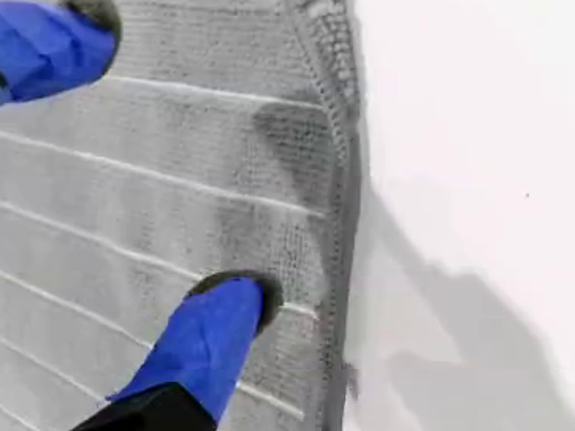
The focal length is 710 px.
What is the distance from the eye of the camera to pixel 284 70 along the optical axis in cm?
16.4

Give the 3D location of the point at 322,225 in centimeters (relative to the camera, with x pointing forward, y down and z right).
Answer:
(16.4, 0.2, 0.8)

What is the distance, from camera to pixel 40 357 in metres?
0.25

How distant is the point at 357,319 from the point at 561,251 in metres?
0.05

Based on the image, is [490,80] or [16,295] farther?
[16,295]

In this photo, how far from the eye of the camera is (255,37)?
168 mm

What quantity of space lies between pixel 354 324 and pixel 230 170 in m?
0.05

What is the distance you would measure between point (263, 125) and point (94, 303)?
9.0 cm

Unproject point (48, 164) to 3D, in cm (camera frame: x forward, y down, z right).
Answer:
(22.7, -1.6, -7.5)

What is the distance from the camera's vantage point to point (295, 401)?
0.18m

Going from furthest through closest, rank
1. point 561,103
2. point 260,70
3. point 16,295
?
point 16,295 → point 260,70 → point 561,103

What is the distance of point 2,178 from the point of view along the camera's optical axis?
0.24 m

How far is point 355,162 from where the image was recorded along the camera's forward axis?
0.16 metres

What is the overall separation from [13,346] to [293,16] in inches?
6.50

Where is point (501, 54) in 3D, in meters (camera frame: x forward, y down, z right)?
(0.134, -0.030, 0.040)

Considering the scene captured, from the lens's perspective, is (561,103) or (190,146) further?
(190,146)

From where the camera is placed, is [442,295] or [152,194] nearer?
[442,295]

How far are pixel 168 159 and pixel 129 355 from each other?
0.207ft

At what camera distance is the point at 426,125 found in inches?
5.74

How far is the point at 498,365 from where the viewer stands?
0.14m

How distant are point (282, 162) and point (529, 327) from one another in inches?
2.63

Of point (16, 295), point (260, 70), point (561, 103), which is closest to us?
point (561, 103)

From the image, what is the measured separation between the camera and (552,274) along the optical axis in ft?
0.44
